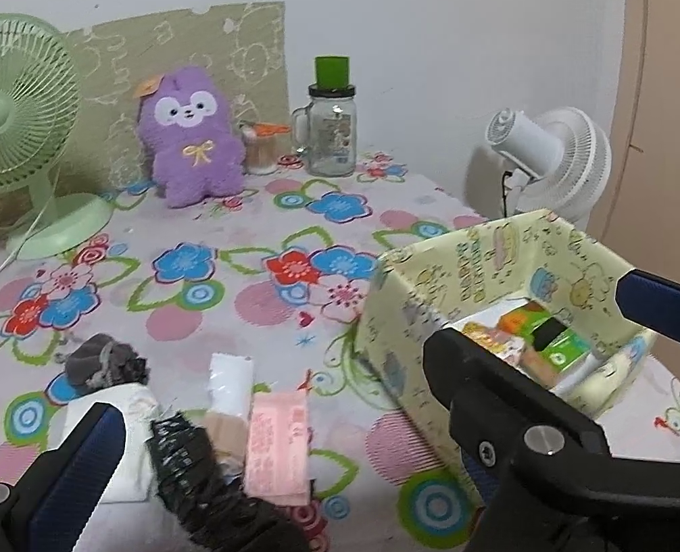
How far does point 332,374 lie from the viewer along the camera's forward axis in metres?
0.316

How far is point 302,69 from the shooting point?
66.1 centimetres

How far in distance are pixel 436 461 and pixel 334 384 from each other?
3.82 inches

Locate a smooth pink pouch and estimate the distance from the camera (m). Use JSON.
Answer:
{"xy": [278, 444], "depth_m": 0.251}

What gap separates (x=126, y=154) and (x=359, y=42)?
0.456m

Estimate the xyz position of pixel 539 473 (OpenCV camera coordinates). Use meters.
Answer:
(0.030, 0.028, 0.050)

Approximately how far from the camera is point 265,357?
328mm

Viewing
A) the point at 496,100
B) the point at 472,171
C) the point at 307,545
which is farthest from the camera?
the point at 472,171

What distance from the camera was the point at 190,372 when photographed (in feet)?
1.014

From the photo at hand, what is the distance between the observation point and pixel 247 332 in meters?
0.350

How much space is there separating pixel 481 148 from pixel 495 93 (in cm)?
14.1

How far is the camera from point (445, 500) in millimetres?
229

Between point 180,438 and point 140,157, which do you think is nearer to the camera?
point 180,438

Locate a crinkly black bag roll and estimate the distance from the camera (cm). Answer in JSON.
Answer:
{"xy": [217, 500], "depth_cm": 18.6}

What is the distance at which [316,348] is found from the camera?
33.8 centimetres

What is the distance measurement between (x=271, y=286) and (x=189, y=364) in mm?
120

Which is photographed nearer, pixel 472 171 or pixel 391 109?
pixel 391 109

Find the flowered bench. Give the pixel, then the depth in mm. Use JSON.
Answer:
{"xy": [217, 236], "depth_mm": 484}

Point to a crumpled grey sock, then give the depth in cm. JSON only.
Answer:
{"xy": [103, 361], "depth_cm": 26.3}

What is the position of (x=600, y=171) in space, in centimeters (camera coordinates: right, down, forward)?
(52.5, -20.8, 69.5)

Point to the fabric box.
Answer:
[428, 290]

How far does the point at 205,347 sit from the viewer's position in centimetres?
33.3

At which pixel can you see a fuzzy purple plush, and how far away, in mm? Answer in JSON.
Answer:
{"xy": [192, 141], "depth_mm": 527}
